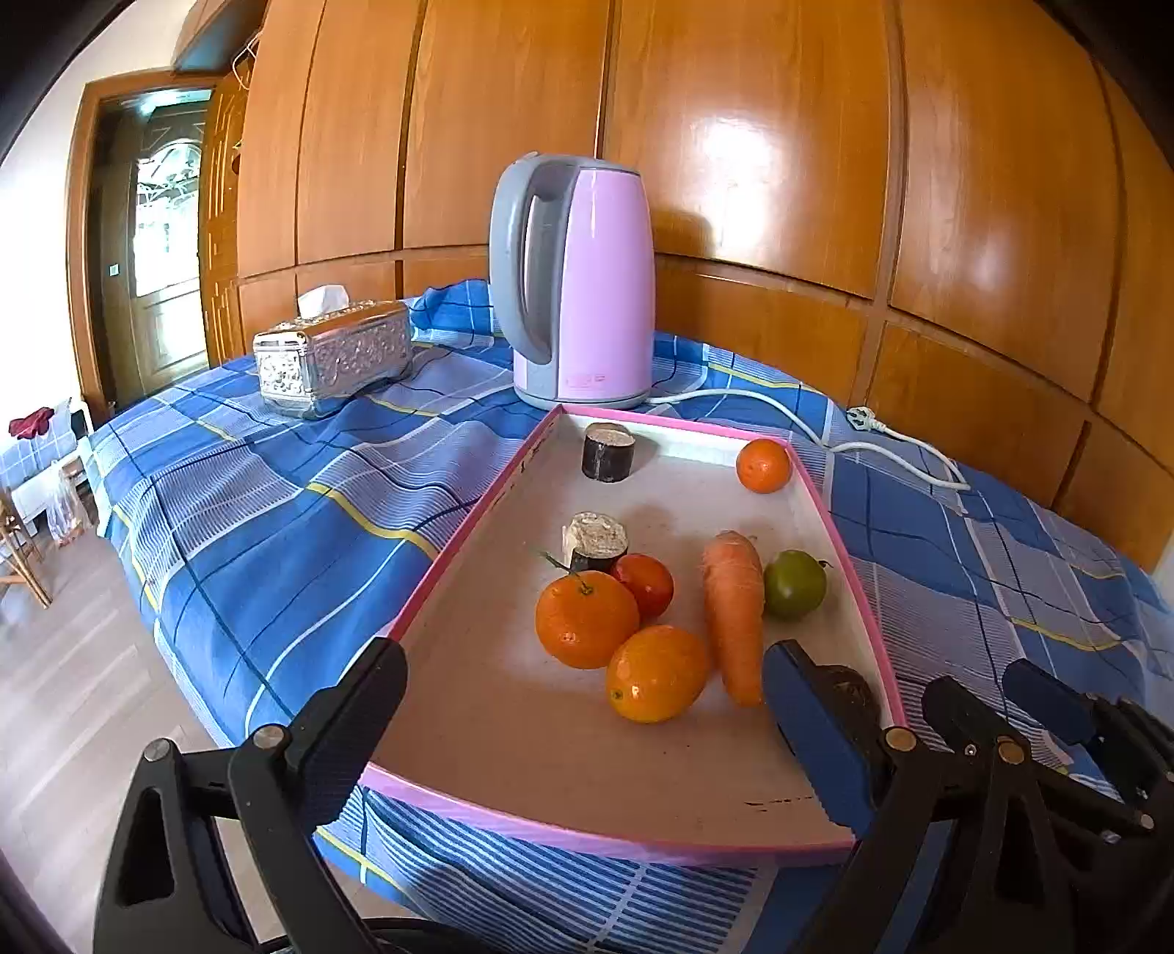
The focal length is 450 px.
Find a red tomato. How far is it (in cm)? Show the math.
Pixel: (646, 584)
Edge pixels: (627, 554), (665, 611)
Size in pixels = sqrt((665 - 627)^2 + (611 - 554)^2) = 69 px
Real size: about 3.1 cm
Distance from the camera = focal length * real size / size in pixels = 450 * 3.1 / 69 = 20.2 cm
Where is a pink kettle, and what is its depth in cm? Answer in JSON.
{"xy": [580, 287], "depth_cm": 35.5}
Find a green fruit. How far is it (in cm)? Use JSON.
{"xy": [795, 584], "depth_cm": 19.1}
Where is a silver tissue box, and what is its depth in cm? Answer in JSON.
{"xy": [331, 357], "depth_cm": 39.5}
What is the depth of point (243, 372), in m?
0.56
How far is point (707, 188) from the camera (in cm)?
44.5
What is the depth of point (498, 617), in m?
0.19
